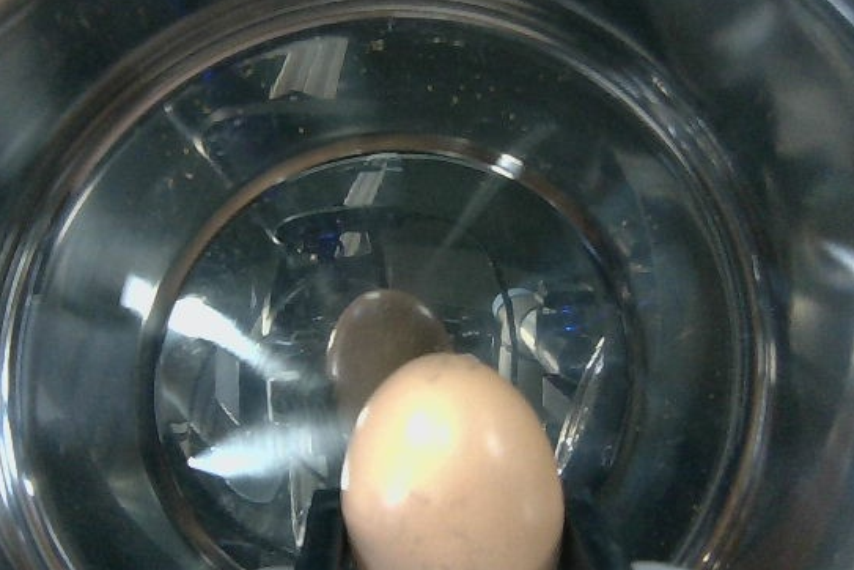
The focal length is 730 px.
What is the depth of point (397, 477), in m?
0.128
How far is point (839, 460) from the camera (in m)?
0.171
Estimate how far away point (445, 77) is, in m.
0.185
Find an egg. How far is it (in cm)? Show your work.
Location: (452, 488)
Opposite edges: (342, 499), (562, 499)
Size in the image = 562 - 342 = 220 px
Actual size: about 4.1 cm
Depth = focal length * actual size / size in the image = 730 * 4.1 / 220 = 13.6 cm
